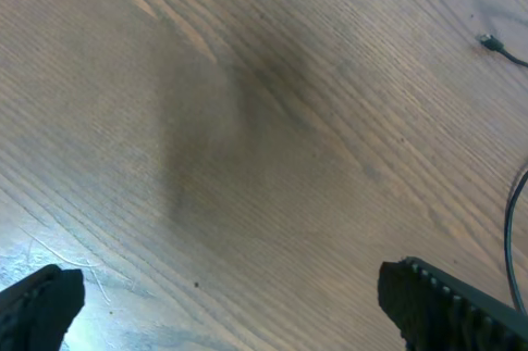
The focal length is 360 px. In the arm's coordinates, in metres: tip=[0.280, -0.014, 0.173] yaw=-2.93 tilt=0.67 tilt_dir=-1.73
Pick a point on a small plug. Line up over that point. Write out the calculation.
Small plug: pixel (490, 41)
Where the gripper would land: (162, 237)
Gap right in the picture ≈ 0.339 m
Gap up in the picture ≈ 0.204 m
Picture right, in the arm's axes = (cos(yaw), sin(yaw)) = (cos(-2.93), sin(-2.93)) = (-0.978, -0.210)
Picture up, in the arm's axes = (-sin(yaw), cos(yaw)) = (0.210, -0.978)
Move = gap right × picture right + gap up × picture up = 0.339 × (-0.978, -0.210) + 0.204 × (0.210, -0.978) = (-0.289, -0.271) m
Goal = tip + move = (0.280, -0.014) + (-0.289, -0.271) = (-0.009, -0.285) m
Length of the move = √((-0.289)² + (-0.271)²) = 0.396 m
Lined up before the move (within 0.02 m)? 0.396 ≥ 0.02, so no
